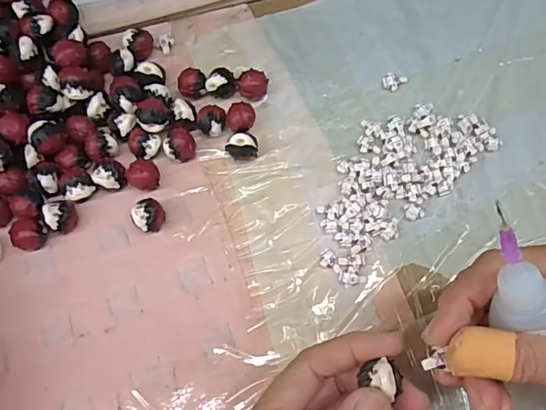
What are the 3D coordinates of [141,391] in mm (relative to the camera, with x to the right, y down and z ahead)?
(-75, 107, 278)

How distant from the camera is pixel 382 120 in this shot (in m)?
0.33

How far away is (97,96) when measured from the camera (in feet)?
1.09

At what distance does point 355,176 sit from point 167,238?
0.12 meters

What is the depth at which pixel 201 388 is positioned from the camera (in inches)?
10.84

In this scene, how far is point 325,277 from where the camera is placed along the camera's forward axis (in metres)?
0.29

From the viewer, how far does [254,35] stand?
1.199 feet

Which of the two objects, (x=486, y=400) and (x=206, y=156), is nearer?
(x=486, y=400)

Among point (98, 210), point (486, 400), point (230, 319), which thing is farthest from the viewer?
point (98, 210)

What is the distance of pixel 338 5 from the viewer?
37.3 cm

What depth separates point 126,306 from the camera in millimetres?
297

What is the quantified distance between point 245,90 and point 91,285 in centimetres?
15.9

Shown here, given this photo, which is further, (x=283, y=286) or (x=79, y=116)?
(x=79, y=116)

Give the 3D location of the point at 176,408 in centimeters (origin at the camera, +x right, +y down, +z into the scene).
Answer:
(-5.4, 11.4, 27.2)

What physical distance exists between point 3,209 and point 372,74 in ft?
0.85

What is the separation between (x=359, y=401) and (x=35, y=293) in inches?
8.36

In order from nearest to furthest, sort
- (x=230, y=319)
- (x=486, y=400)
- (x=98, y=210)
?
(x=486, y=400)
(x=230, y=319)
(x=98, y=210)

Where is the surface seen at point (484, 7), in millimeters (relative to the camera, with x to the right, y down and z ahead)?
(158, -147, 366)

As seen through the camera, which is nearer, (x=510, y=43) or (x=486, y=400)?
(x=486, y=400)

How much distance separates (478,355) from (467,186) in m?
0.15

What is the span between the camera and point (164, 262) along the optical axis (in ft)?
1.00

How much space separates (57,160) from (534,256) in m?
0.28

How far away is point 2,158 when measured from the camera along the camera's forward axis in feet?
1.01
